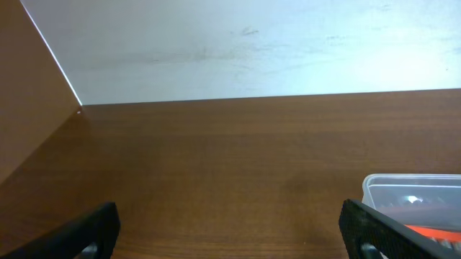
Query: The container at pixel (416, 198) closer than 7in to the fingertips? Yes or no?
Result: no
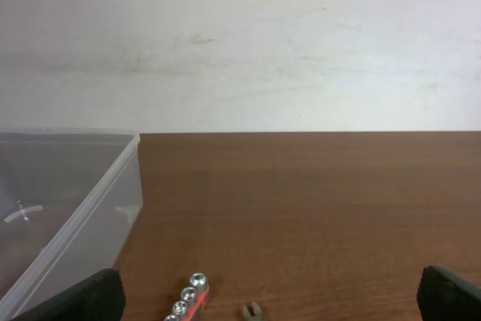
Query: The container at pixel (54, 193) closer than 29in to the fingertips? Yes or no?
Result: yes
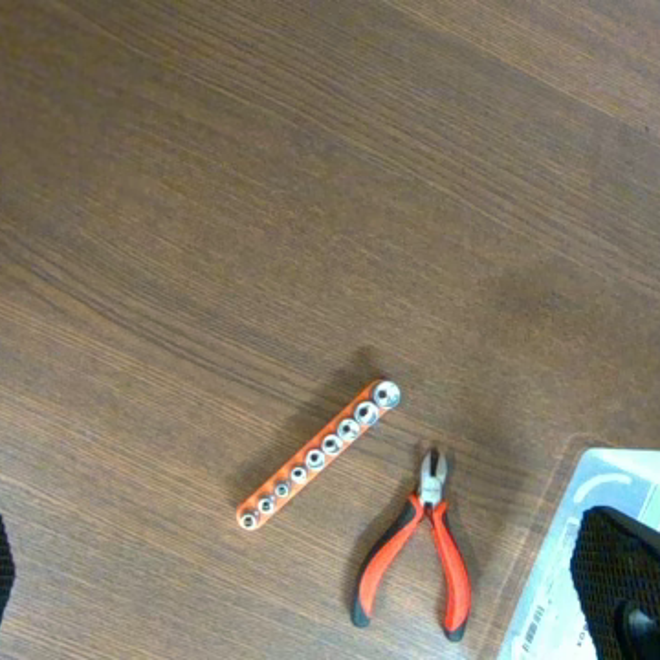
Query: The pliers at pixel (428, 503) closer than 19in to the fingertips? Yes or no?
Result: yes
